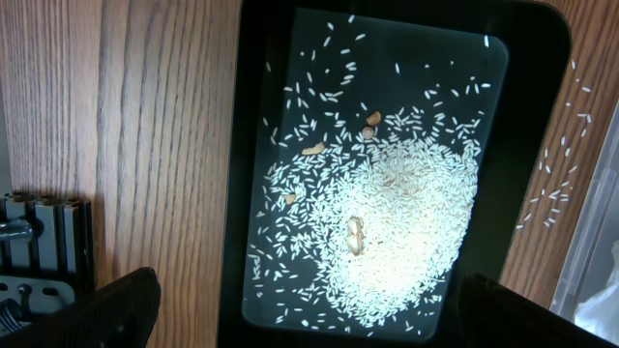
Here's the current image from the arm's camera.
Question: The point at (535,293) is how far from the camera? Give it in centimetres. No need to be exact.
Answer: It's roughly 26 cm from the lens.

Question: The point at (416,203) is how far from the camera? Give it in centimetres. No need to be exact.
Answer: It's roughly 24 cm from the lens.

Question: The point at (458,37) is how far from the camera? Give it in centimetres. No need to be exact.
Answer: It's roughly 21 cm from the lens.

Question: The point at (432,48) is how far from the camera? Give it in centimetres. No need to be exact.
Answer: It's roughly 21 cm from the lens.

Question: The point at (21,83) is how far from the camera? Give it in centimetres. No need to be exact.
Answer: It's roughly 22 cm from the lens.

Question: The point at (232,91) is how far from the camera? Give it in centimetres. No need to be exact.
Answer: It's roughly 22 cm from the lens.

